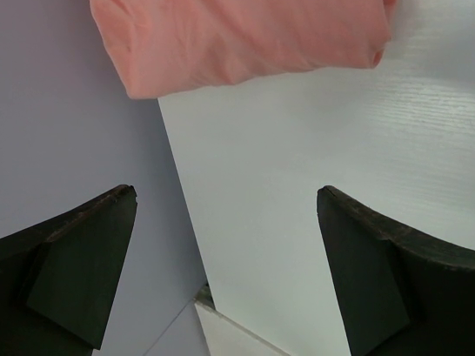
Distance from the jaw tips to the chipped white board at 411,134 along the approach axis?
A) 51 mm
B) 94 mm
A) 51 mm
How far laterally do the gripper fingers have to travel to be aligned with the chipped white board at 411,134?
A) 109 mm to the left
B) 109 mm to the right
B) 109 mm to the right
